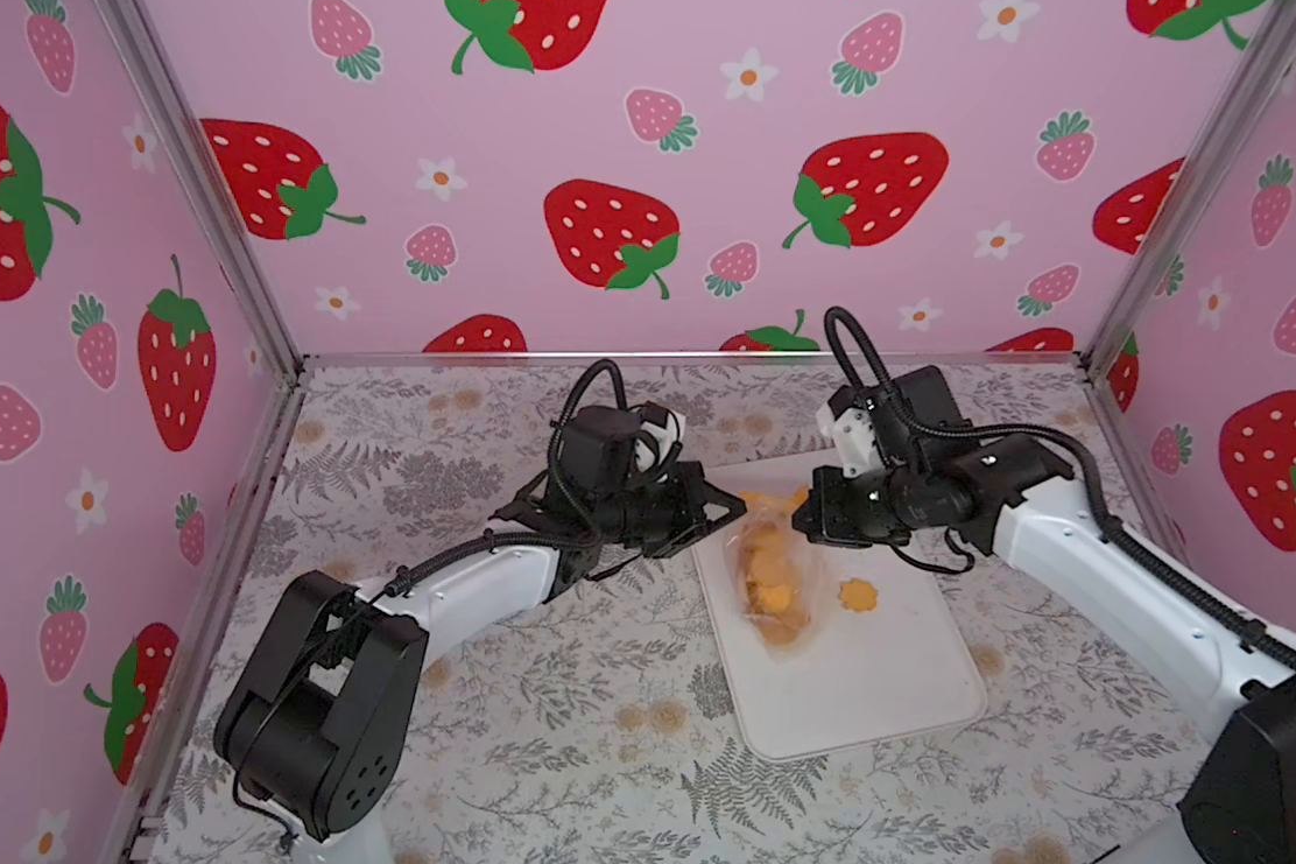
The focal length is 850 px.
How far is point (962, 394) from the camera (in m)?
1.202
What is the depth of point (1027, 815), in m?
0.839
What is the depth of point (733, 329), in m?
1.237
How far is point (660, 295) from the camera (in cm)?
119.9
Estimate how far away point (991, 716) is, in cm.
90.2
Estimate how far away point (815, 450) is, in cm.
113.7
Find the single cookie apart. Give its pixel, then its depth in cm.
(857, 595), 99.0 cm
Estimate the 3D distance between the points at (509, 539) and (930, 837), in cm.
52.3
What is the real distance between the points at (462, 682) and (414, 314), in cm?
54.5
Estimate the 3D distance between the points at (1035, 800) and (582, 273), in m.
0.823
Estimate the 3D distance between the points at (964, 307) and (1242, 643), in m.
0.819
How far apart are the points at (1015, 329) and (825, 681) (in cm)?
63.1
